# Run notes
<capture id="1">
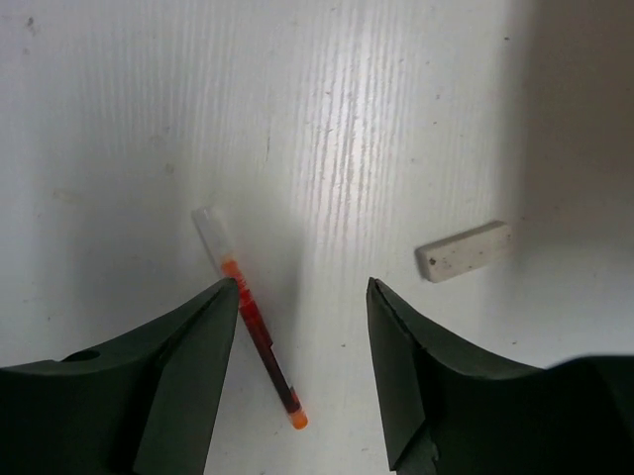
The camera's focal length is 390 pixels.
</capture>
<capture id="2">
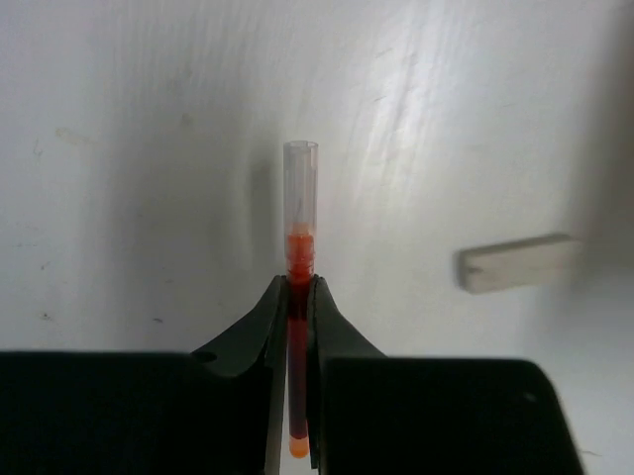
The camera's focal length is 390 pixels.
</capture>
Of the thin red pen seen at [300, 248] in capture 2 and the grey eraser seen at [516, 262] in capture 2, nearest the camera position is the thin red pen.
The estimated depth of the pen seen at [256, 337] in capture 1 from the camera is 8.6 in.
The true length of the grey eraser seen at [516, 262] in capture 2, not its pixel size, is 2.4 in.
